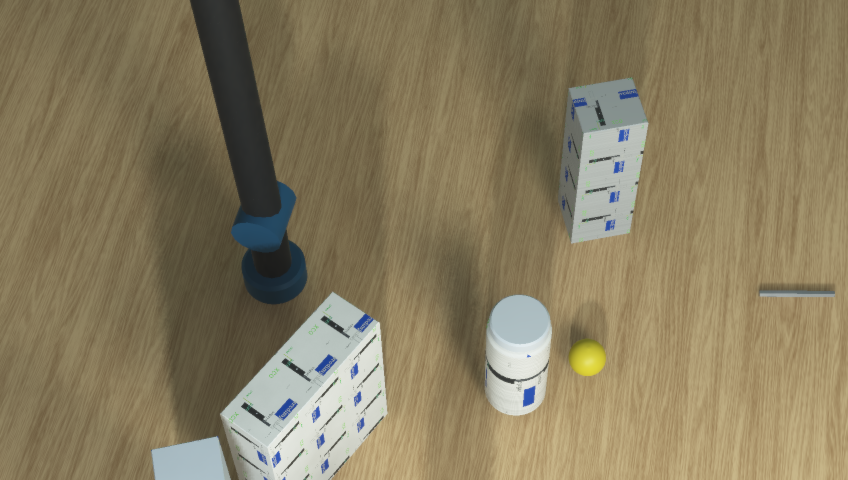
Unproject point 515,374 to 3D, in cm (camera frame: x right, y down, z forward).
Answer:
(9.1, 13.4, 152.4)

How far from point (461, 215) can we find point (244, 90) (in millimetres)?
418

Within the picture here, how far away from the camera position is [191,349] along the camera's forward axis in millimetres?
1656

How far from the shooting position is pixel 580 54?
187.3 cm

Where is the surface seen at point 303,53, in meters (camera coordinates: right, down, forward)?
(-0.149, -0.230, 1.882)

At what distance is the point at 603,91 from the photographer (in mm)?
1580

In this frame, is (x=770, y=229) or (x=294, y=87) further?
(x=294, y=87)

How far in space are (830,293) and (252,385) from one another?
662 mm

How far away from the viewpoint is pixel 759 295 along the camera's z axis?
167.5cm

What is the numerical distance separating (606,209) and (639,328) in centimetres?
13.5

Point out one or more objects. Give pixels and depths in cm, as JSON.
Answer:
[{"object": "jar", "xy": [517, 354], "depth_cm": 149.5}]

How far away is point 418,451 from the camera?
1.585m

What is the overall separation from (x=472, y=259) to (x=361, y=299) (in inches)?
5.26

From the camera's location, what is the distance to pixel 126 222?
5.739 feet

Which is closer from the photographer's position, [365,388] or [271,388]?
[271,388]

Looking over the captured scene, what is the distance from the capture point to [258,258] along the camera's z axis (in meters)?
1.636

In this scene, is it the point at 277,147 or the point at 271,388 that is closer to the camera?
the point at 271,388

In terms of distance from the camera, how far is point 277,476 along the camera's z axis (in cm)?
143.7
